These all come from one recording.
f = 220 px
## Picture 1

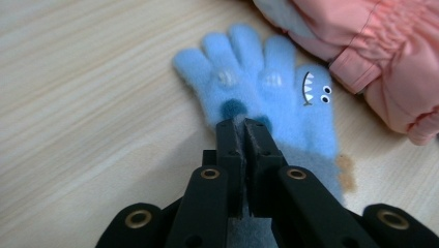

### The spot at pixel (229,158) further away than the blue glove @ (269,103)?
No.

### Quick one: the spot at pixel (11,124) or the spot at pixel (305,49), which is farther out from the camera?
spot at pixel (305,49)

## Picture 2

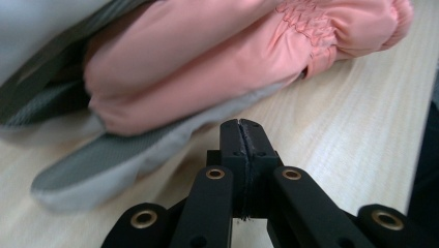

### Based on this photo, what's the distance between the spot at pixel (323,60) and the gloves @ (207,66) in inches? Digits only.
2.7

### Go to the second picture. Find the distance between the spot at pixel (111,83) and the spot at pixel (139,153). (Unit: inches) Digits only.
1.2

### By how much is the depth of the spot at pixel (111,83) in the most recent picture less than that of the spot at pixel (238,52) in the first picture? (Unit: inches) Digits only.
1.7

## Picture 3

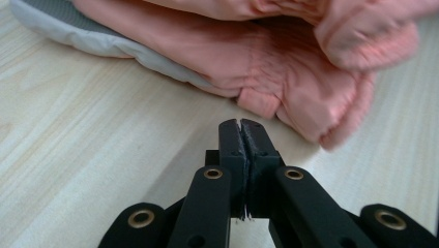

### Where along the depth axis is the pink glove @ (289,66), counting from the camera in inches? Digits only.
5.1

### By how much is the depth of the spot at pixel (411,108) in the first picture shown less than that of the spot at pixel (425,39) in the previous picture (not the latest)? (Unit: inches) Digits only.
2.9

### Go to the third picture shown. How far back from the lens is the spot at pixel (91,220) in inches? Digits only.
4.3

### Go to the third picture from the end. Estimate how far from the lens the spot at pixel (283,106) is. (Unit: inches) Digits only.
4.3

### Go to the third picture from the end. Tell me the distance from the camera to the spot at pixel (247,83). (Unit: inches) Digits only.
4.4

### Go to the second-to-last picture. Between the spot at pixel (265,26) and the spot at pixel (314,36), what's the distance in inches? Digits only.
1.1

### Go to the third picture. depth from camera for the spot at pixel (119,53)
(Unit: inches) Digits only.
5.6

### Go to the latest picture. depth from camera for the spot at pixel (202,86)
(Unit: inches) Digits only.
5.5

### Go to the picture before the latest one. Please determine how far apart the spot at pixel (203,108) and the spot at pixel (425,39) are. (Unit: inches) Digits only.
7.6

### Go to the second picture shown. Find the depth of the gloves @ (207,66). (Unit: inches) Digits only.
4.1

